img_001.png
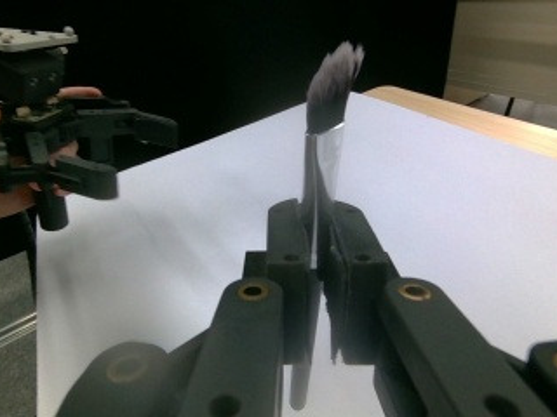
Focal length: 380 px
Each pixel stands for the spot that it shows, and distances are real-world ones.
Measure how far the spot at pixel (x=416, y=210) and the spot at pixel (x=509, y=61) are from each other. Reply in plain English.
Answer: I get 142.7 cm.
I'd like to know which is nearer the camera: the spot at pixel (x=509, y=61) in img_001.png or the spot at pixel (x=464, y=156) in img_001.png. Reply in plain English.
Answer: It looks like the spot at pixel (x=464, y=156) in img_001.png is nearer.
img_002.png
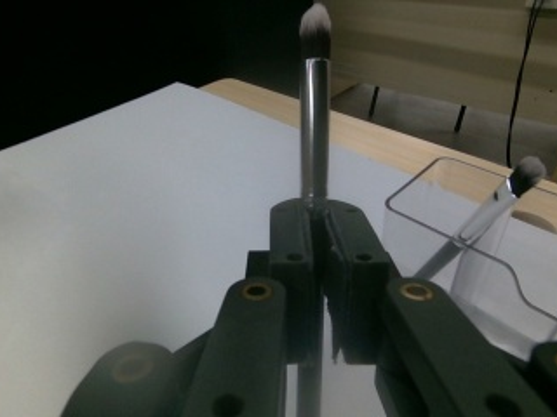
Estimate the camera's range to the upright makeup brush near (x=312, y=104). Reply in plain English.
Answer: I'd say 8.4 cm.
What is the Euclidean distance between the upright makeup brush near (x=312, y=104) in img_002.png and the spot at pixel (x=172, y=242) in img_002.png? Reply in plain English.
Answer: My estimate is 26.9 cm.
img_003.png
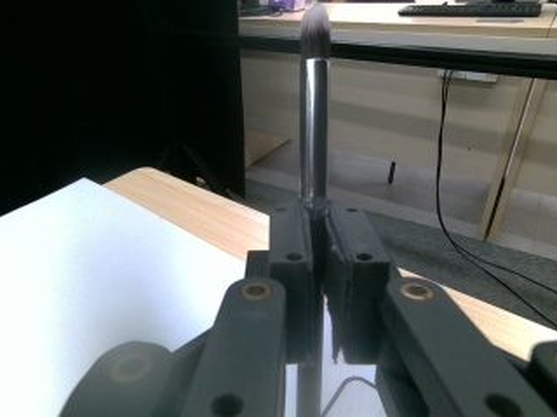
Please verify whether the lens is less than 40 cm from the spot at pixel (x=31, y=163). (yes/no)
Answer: No
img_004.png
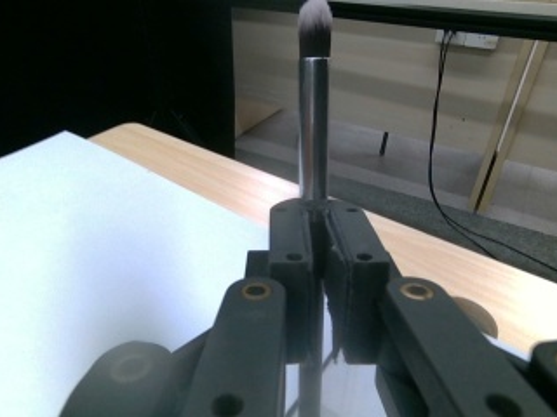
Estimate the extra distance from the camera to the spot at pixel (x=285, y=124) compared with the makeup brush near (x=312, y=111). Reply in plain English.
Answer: By about 202.0 cm.
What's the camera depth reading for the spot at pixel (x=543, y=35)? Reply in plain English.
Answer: Its depth is about 71.3 cm.
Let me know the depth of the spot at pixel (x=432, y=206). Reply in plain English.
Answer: I'd estimate 150.5 cm.
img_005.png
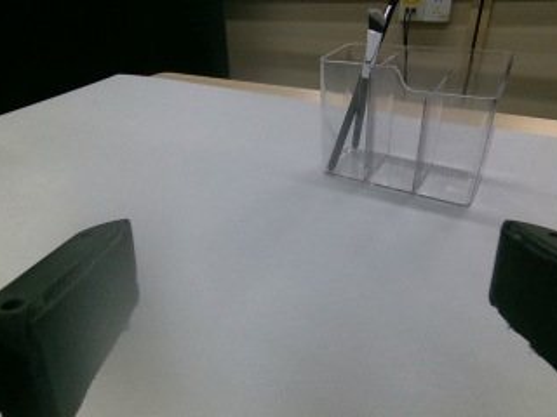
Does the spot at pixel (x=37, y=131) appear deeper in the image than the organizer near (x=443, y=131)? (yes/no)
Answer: Yes
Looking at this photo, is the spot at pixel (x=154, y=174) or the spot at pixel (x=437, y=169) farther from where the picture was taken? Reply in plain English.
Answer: The spot at pixel (x=154, y=174) is farther.
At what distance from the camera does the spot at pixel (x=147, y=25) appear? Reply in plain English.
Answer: Roughly 112.4 cm from the viewpoint.
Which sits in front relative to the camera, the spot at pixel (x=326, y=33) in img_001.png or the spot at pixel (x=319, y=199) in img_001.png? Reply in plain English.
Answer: It's the spot at pixel (x=319, y=199) in img_001.png.
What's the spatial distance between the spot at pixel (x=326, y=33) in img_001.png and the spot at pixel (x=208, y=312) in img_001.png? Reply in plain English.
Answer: Somewhere around 91.4 cm.
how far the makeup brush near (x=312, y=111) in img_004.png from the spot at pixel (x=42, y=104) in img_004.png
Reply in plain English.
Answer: The distance is about 102.5 cm.
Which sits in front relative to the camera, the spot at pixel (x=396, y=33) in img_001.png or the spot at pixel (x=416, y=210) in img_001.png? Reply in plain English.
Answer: It looks like the spot at pixel (x=416, y=210) in img_001.png is nearer.
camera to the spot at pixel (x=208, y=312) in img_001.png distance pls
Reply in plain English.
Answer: Estimated at 29.7 cm.
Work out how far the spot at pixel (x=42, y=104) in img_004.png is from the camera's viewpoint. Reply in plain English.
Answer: The depth is 90.4 cm.
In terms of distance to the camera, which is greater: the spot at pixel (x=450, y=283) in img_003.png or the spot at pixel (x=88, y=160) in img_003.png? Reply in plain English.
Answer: It would be the spot at pixel (x=450, y=283) in img_003.png.
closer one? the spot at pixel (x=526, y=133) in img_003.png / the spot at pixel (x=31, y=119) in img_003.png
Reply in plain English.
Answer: That would be the spot at pixel (x=31, y=119) in img_003.png.
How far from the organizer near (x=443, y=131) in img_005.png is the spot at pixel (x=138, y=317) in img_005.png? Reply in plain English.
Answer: About 23.4 cm apart.
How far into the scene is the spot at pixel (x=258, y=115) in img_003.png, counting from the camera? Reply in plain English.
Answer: Roughly 173.9 cm from the viewpoint.
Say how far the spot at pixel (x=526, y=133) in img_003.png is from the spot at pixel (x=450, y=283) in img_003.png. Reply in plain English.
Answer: roughly 54.2 cm
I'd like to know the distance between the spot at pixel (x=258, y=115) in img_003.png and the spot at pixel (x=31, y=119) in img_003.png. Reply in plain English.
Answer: roughly 99.2 cm
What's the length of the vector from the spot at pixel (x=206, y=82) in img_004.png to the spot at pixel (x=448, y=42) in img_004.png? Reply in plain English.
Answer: Close to 77.7 cm.
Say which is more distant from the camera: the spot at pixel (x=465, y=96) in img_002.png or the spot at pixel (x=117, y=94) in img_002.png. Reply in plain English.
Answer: the spot at pixel (x=465, y=96) in img_002.png
